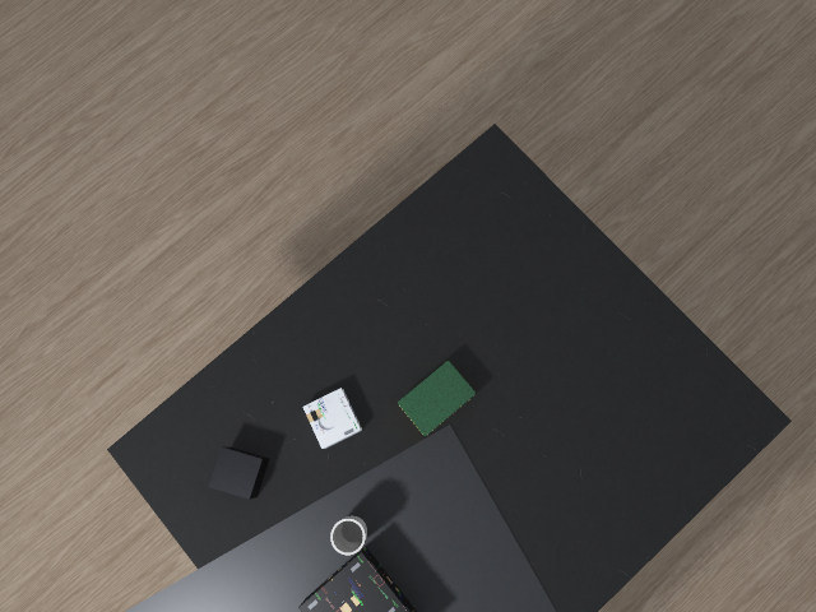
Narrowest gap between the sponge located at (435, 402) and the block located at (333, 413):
7.1 cm
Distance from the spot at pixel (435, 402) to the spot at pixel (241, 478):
32.1 cm
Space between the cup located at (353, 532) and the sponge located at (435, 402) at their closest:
15.9 cm
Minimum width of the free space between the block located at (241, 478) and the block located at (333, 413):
8.6 cm
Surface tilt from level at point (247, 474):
1°
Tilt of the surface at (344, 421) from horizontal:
0°
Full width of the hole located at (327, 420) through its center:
3.0 cm
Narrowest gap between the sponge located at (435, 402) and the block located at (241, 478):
22.6 cm
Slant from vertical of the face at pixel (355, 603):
90°
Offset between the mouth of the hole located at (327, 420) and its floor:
0.4 cm
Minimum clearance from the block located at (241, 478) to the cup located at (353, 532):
13.8 cm
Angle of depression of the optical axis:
78°
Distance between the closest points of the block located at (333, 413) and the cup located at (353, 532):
11.0 cm
